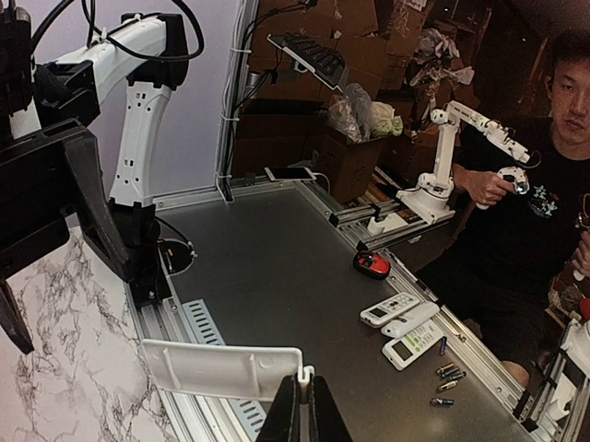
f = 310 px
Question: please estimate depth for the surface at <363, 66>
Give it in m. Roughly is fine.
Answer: About 2.26 m.

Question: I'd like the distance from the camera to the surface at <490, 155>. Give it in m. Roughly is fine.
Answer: About 0.79 m.

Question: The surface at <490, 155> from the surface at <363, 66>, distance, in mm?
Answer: About 1832 mm.

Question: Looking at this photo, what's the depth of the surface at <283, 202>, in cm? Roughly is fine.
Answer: About 81 cm.

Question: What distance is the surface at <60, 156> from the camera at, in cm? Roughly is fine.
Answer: About 13 cm.

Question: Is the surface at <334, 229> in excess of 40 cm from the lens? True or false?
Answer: True.

